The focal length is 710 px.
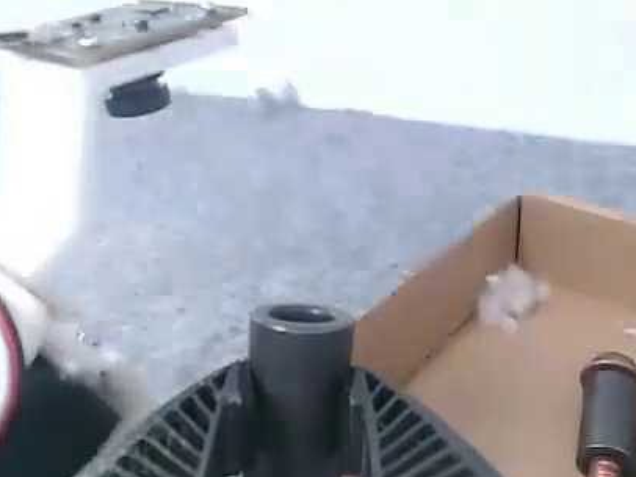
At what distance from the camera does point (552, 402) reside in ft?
0.82

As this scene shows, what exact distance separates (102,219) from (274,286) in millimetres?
129

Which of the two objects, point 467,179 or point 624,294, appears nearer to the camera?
point 624,294

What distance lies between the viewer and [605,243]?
0.932ft

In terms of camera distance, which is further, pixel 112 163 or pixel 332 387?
pixel 112 163

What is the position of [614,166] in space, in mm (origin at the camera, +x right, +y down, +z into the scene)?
(158, -38, 381)

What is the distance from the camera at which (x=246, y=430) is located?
119 mm

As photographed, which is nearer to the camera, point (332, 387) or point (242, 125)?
point (332, 387)

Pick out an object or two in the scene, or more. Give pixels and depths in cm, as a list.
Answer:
- dark sleeve (299, 341): 11.5 cm

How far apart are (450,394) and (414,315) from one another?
0.03m

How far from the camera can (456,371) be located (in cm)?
26.8

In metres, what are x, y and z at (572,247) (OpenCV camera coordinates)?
(0.105, 0.004, 0.296)

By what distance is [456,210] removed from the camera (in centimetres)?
36.5

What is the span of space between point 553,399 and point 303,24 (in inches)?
12.00

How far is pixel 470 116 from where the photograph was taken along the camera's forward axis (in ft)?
1.44

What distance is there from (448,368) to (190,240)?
6.29 inches

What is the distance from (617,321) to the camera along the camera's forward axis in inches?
11.01

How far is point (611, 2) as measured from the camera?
0.37m
